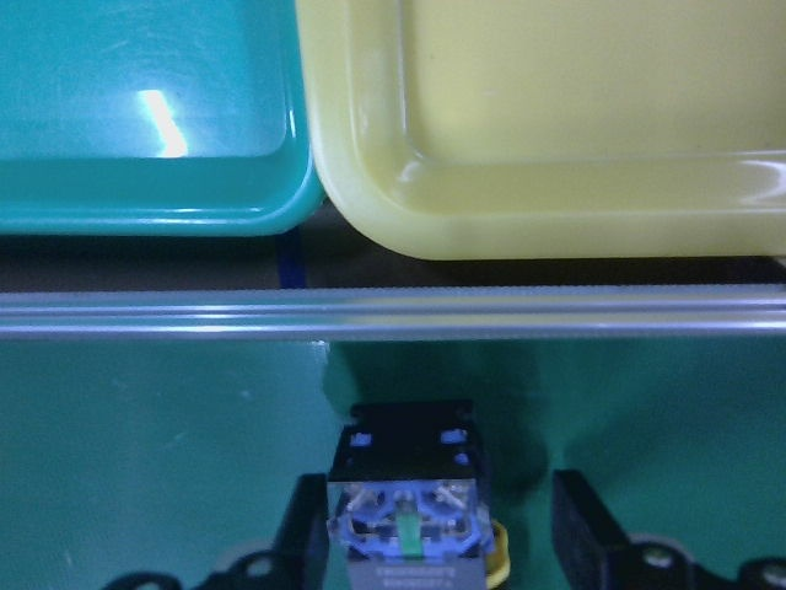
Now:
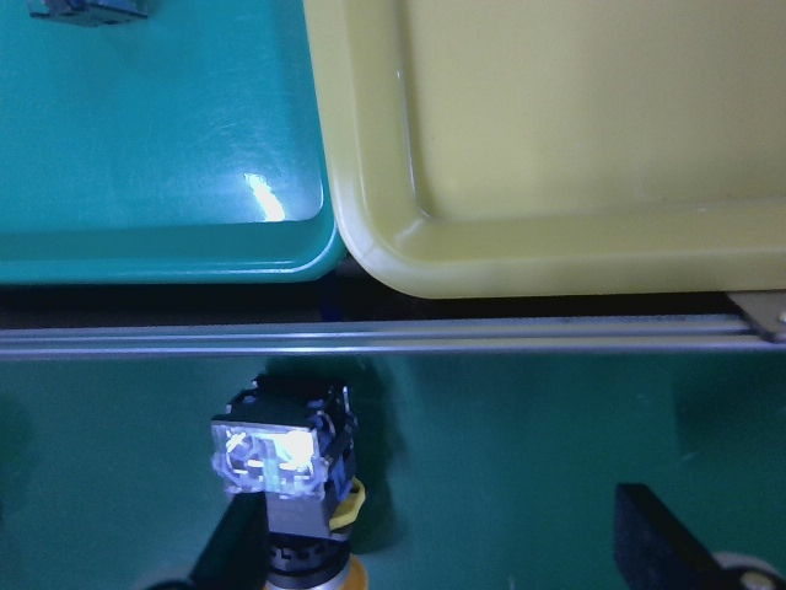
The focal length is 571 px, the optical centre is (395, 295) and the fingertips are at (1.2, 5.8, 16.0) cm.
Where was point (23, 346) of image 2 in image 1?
out of view
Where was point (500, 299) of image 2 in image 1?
[511, 261]
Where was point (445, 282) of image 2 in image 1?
[449, 240]
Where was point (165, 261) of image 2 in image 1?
[74, 205]
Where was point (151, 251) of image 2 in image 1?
[53, 191]
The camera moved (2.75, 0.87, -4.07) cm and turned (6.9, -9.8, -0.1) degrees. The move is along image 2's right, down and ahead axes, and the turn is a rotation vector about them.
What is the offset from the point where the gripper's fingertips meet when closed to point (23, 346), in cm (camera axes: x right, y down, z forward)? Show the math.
Match in image 1: out of view, so can't triangulate
Depth ~ 22.3 cm
Right of the camera = (x - centre x) * depth / focal length = (23 - 395) * 22.3 / 571 = -14.5 cm
Down from the camera = (y - centre y) * depth / focal length = (346 - 295) * 22.3 / 571 = 2.0 cm
From the fingertips = (right, down, depth) - fingertips = (-14.5, 2.0, 22.3) - (1.2, 5.8, 16.0) = (-15.7, -3.8, 6.3) cm
Is that point where the fingertips would close? no
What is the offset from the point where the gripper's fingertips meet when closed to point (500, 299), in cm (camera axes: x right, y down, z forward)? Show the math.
Match in image 1: (511, 261)
Lens distortion: small
With the camera's turn undone = (511, 261) rotated by (-6.9, 9.8, 0.1) degrees = (618, 330)
Disparity in x = 618 - 500 = 118 px
Pixels from centre = 618 - 395 = 223 px
Depth = (focal length * move right - pixels from centre * move ahead) / disparity = (571 * 2.75 - 223 * (-4.07)) / 118 = (1570.25 - (-907.61)) / 118 = 2477.86 / 118 = 21.0 cm
Right of the camera = (x - centre x) * depth / focal length = (500 - 395) * 21.0 / 571 = 3.9 cm
Down from the camera = (y - centre y) * depth / focal length = (299 - 295) * 21.0 / 571 = 0.1 cm
From the fingertips = (right, down, depth) - fingertips = (3.9, 0.1, 21.0) - (1.2, 5.8, 16.0) = (2.7, -5.7, 5.0) cm
Is that point where the fingertips would close? no
